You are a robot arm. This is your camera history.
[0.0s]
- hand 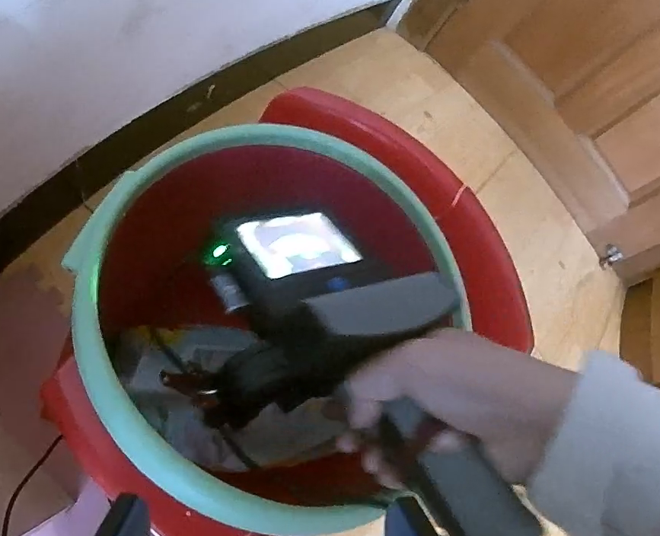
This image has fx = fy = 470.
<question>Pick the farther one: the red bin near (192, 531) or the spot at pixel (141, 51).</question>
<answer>spot at pixel (141, 51)</answer>
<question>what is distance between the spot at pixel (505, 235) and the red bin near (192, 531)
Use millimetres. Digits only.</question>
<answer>955</answer>
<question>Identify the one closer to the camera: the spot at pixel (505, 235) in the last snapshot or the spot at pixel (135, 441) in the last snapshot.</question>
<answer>spot at pixel (135, 441) in the last snapshot</answer>
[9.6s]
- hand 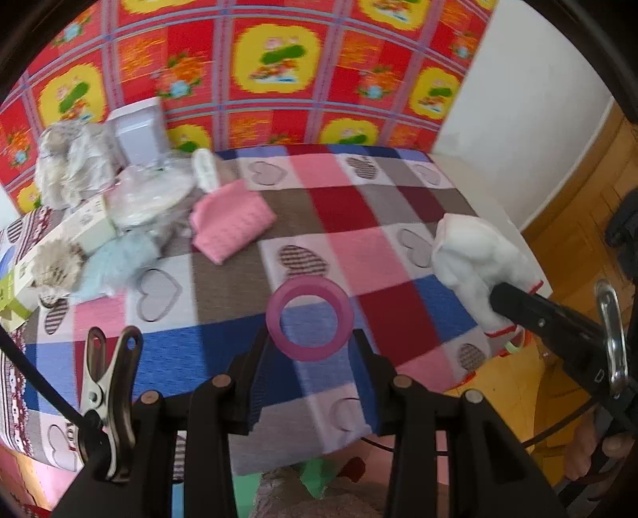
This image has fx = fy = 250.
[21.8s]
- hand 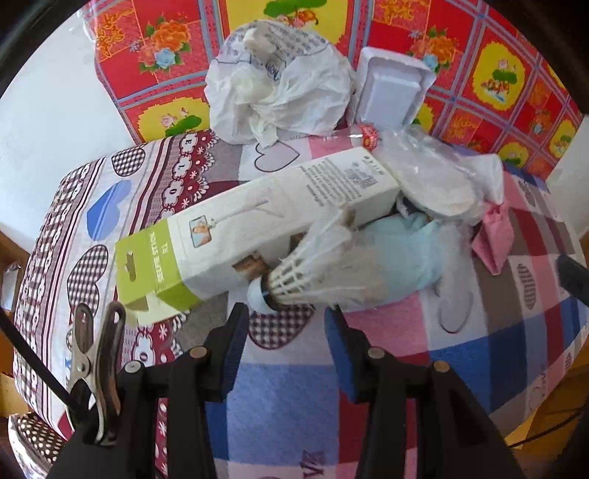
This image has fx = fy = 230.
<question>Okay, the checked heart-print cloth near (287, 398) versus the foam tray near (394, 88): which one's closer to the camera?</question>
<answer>checked heart-print cloth</answer>
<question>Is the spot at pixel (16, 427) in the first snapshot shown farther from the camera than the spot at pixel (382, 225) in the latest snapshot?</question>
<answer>yes</answer>
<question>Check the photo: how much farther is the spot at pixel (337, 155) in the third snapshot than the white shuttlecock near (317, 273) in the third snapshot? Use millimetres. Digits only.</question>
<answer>39</answer>
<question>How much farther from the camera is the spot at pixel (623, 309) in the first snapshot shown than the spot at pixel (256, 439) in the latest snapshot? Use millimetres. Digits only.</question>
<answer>1074</answer>
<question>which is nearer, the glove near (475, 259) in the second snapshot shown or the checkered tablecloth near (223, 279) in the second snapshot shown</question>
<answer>glove</answer>
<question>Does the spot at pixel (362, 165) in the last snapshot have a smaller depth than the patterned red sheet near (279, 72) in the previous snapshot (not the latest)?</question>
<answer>yes</answer>
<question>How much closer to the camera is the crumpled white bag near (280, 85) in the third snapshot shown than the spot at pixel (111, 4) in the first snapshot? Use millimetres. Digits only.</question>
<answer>284</answer>
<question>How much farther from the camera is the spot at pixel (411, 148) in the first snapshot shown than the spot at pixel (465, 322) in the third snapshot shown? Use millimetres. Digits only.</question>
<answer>193</answer>
